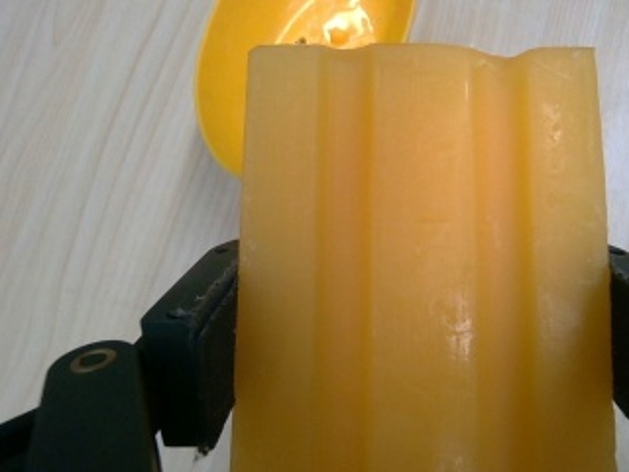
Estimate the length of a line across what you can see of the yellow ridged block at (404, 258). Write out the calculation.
Actual span ≈ 6.6 cm
Endpoints: (240, 258), (606, 258)
Apparent span = 606 - 240 = 366 px
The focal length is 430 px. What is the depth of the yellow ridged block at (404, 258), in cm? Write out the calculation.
Distance from the camera = focal length · actual span / apparent span = 430 · 6.6 / 366 = 7.8 cm
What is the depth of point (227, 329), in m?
0.073
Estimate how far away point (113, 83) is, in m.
0.230
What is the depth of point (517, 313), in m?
0.075
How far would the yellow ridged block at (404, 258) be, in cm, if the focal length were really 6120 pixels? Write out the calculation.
Distance from the camera = focal length · actual span / apparent span = 6120 · 6.6 / 366 = 110.4 cm
